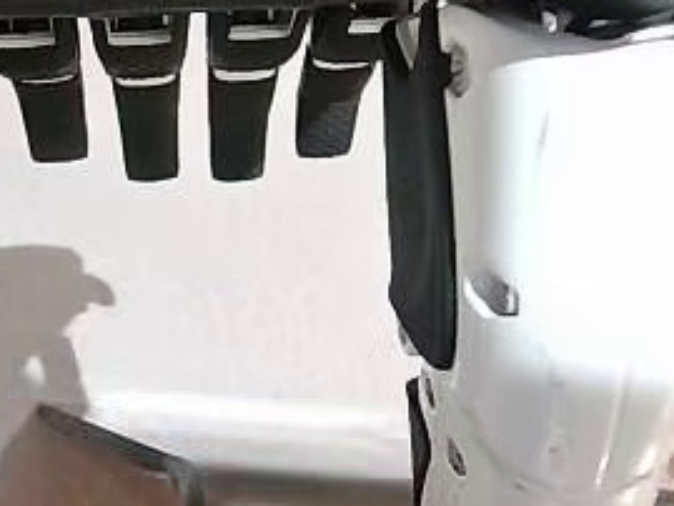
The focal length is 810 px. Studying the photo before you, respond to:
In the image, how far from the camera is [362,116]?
0.81m

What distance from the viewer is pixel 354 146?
0.80 m

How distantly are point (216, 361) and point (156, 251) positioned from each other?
10.3 centimetres

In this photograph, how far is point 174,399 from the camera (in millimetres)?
625

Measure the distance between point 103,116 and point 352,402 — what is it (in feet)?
1.06

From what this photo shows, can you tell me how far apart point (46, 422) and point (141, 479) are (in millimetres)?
83

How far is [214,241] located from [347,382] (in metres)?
0.17

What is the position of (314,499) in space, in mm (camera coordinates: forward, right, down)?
(287, -9, 85)

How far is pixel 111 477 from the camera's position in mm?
583

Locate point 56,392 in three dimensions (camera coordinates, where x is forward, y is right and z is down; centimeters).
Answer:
(58.1, -20.9, 10.4)

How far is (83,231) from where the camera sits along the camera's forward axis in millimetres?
632

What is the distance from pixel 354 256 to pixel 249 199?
0.11m

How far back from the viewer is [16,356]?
574 millimetres

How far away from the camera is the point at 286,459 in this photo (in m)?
0.66

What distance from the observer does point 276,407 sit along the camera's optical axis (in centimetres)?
66.7

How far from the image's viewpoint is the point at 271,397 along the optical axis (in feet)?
2.19

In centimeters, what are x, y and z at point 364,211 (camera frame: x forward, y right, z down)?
(77.8, 2.3, -3.9)
